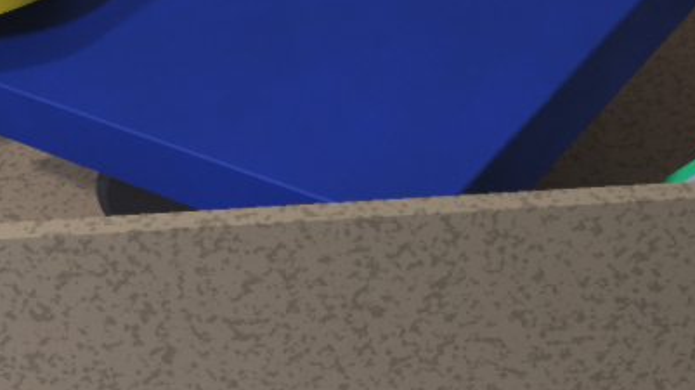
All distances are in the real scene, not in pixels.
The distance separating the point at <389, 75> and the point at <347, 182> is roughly six centimetres.
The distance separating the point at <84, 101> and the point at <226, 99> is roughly five centimetres.
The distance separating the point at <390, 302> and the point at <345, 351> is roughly two centimetres.
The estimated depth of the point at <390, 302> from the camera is sixty-five centimetres.
